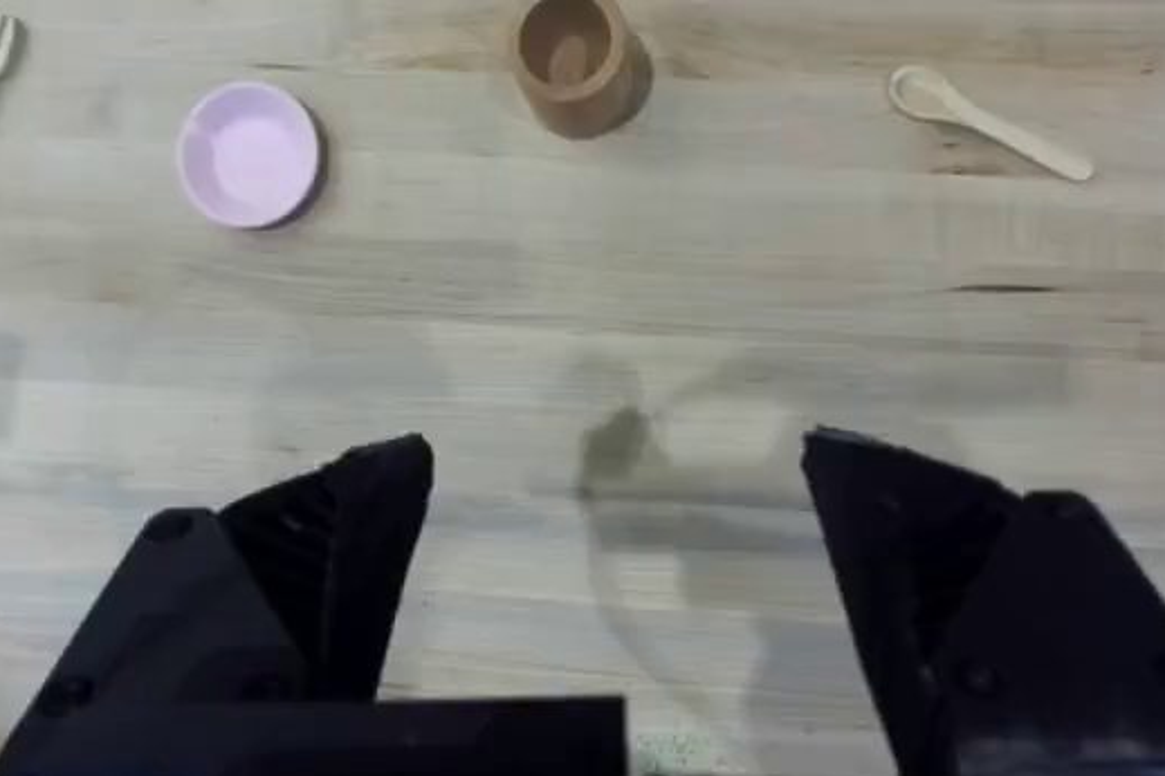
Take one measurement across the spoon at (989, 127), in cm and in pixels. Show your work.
Real size ≈ 11.3 cm
Edges: (889, 77), (1090, 178)
Size in the image = √((1090 - 889)² + (178 - 77)²) = 225 px
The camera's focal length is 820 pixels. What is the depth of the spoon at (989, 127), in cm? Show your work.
Distance from the camera = focal length · real size / size in the image = 820 · 11.3 / 225 = 41.2 cm
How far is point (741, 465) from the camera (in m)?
0.431
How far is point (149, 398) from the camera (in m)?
0.456
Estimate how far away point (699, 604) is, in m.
0.432
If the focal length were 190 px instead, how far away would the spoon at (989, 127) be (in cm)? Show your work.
Distance from the camera = focal length · real size / size in the image = 190 · 11.3 / 225 = 9.5 cm
